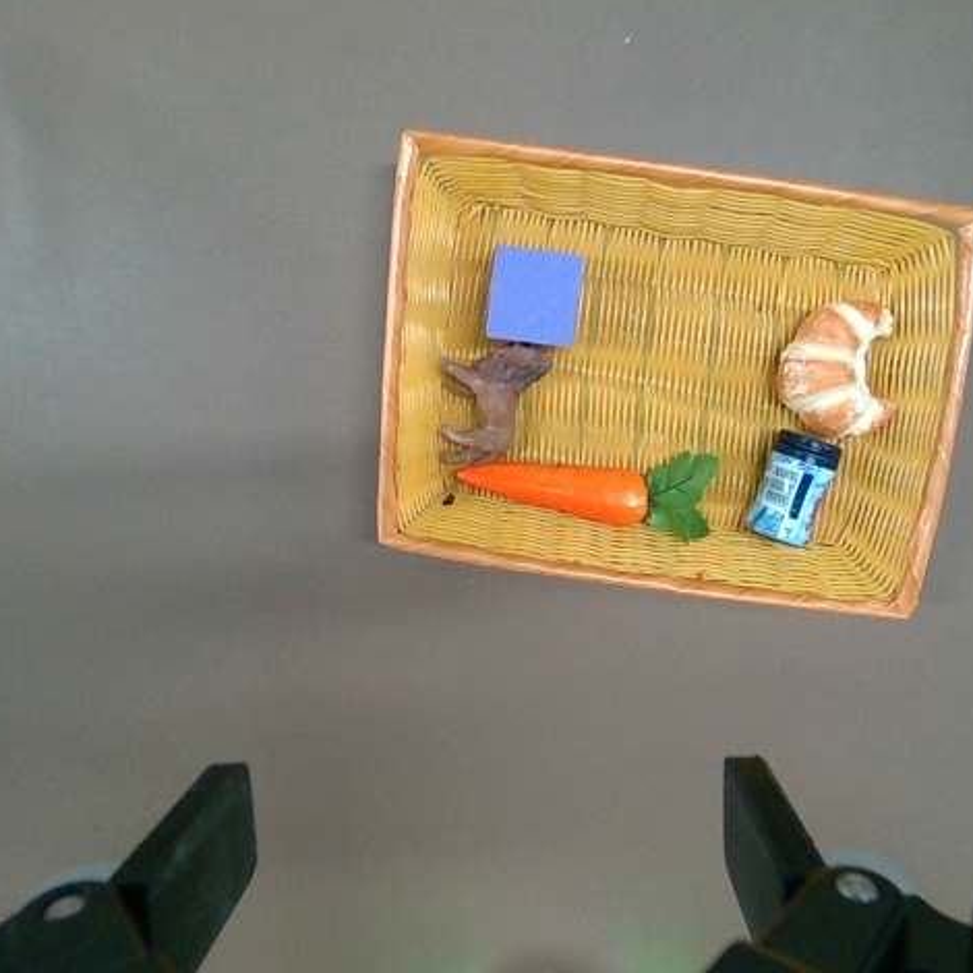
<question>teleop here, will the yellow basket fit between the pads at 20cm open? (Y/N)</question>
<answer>N</answer>
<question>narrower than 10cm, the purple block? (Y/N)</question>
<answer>Y</answer>
